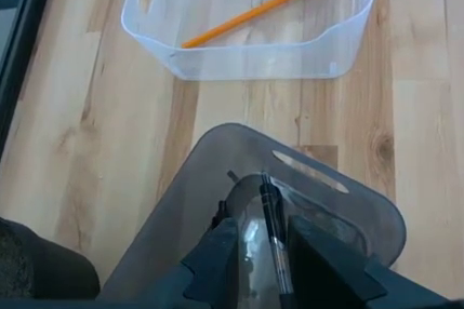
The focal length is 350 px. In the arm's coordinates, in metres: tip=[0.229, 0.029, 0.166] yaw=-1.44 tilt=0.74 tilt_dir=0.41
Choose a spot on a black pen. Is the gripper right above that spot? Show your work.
Black pen: at (270, 227)
Where the gripper would land: (299, 274)
Gap right in the picture: about -0.019 m
Gap up in the picture: about 0.037 m
Picture right, in the arm's axes = (cos(yaw), sin(yaw)) = (cos(-1.44), sin(-1.44)) = (0.130, -0.991)
Picture up, in the arm's axes = (-sin(yaw), cos(yaw)) = (0.991, 0.130)
Move = gap right * picture right + gap up * picture up = -0.019 * (0.130, -0.991) + 0.037 * (0.991, 0.130) = (0.034, 0.024) m
Goal = tip + move = (0.229, 0.029) + (0.034, 0.024) = (0.263, 0.053) m
Distance to move = sqrt(0.034^2 + 0.024^2) = 0.042 m
Lined up (within 0.02 m)? 0.042 >= 0.02, so no
